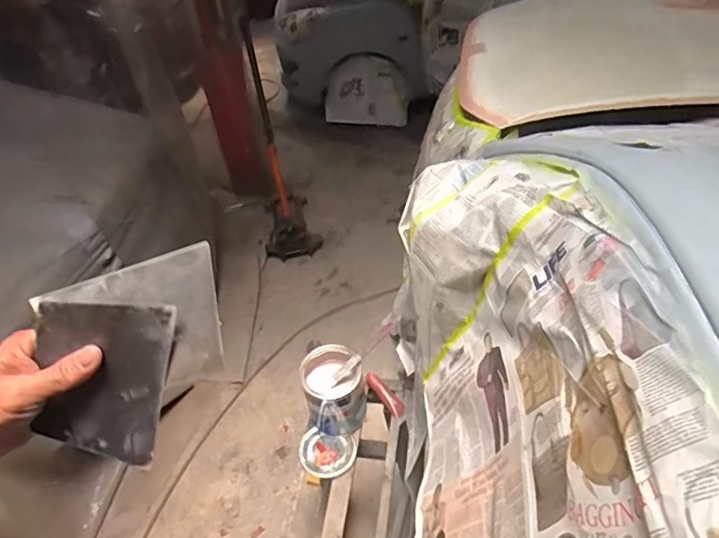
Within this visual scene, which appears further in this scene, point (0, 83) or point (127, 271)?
point (0, 83)

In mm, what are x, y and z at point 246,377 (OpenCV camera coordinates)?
(-512, 493, 2345)

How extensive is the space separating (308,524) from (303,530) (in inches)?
1.08

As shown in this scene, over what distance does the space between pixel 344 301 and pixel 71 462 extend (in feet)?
4.348

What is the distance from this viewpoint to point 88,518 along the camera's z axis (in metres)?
1.956

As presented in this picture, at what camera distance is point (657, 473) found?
42.7 cm

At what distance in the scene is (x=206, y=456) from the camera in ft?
7.000

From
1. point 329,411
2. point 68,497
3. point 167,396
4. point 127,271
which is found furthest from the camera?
point 167,396

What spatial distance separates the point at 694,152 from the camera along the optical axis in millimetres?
679

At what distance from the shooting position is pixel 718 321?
0.441 meters

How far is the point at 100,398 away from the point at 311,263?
2.412 meters

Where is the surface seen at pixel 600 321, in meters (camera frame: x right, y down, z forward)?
(0.268, 0.059, 0.566)

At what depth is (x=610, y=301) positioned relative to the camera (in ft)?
1.838

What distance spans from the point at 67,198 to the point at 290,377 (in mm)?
1138

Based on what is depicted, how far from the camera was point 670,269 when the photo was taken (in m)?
0.511

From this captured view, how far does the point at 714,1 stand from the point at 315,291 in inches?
79.09

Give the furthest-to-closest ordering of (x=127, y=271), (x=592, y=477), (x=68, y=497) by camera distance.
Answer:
(x=68, y=497), (x=592, y=477), (x=127, y=271)

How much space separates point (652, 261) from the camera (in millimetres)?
535

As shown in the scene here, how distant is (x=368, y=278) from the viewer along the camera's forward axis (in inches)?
104.18

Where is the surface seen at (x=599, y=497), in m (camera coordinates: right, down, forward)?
(0.239, 0.228, 0.506)

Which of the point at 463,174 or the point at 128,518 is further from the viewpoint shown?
the point at 128,518

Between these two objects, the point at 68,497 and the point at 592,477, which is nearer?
the point at 592,477

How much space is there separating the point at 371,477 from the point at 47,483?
1.173 metres
